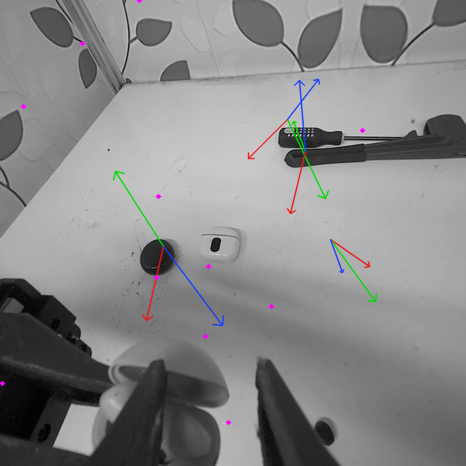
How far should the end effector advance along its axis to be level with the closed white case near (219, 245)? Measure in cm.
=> ~22.7 cm
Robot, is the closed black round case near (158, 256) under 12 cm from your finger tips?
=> No
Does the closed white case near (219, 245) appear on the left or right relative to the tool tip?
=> Right
